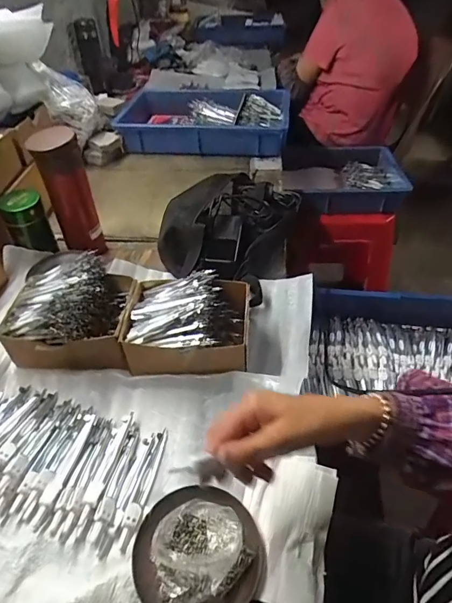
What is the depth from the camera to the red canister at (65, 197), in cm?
68.3
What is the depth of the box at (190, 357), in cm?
55.5
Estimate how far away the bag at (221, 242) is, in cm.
72.5
